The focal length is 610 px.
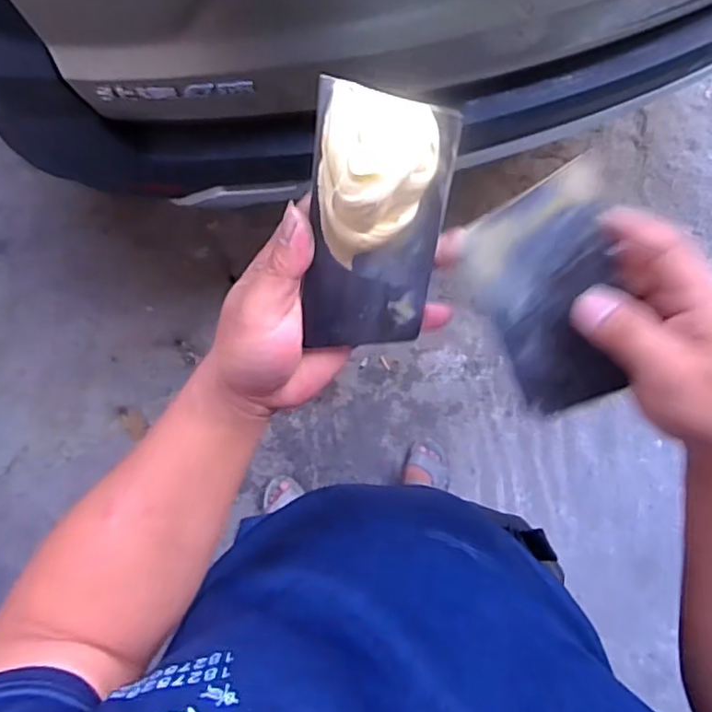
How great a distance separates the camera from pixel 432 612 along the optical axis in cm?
31.0

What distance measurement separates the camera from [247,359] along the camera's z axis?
31.5 centimetres

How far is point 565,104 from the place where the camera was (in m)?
0.908

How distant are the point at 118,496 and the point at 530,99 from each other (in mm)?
797

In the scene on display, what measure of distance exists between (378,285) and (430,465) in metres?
1.116

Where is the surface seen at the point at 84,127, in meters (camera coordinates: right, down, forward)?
(-0.435, -0.366, 0.967)

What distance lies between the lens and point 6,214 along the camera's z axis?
1.531 m

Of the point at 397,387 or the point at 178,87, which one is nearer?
the point at 178,87

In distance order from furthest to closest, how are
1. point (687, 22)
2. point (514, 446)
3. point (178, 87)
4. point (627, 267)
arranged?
point (514, 446) → point (687, 22) → point (178, 87) → point (627, 267)

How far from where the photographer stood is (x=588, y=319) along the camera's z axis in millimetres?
318

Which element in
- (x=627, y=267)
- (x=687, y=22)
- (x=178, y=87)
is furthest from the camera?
(x=687, y=22)

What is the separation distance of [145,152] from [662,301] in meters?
0.722

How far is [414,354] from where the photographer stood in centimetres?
150.9

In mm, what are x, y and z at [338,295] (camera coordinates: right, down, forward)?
(-9, -33, 327)

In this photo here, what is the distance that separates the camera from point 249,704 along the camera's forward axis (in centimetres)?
25.4

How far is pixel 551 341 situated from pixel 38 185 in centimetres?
156.4

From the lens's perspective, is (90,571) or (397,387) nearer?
(90,571)

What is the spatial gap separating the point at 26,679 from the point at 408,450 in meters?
1.114

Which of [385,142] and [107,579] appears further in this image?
[107,579]

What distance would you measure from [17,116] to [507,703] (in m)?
0.984

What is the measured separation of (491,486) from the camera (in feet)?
4.627

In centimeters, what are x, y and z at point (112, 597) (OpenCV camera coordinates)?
(-13.9, 13.8, 35.4)

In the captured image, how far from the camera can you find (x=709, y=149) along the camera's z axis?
1.577m
